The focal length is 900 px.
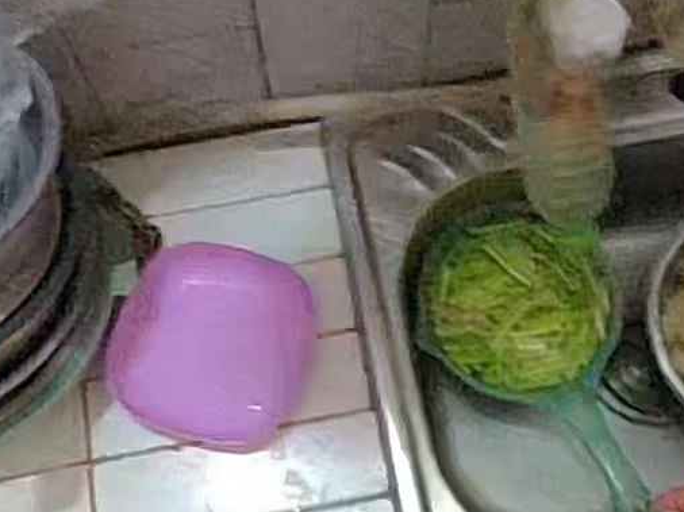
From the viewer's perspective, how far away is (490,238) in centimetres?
76.4

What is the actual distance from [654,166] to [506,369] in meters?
0.206

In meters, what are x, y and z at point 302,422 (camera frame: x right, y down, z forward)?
(-0.029, 0.120, 0.653)

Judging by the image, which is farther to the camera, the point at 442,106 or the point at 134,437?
the point at 442,106

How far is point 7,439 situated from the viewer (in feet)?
2.124

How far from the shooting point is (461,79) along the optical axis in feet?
2.284

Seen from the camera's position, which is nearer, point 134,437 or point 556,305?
point 134,437

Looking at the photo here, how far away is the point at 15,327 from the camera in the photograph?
21.23 inches

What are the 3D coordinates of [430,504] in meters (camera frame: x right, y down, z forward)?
(0.062, 0.172, 0.626)

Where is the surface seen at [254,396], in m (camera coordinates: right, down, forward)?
(-0.063, 0.102, 0.656)

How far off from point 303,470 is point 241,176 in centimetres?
23.7

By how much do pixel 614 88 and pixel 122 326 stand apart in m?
0.442

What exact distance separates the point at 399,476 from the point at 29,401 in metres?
0.252

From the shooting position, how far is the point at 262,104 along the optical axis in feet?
2.344

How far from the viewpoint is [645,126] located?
2.375 ft

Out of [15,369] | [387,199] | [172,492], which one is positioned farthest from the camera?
[387,199]

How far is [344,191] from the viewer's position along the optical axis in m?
0.718

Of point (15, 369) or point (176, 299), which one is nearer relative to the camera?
point (15, 369)

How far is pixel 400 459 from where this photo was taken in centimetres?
63.6

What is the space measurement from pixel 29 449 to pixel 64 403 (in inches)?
1.52

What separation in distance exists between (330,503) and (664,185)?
36.9 centimetres

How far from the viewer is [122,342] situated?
651mm

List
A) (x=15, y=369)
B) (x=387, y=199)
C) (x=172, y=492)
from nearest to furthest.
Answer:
(x=15, y=369), (x=172, y=492), (x=387, y=199)
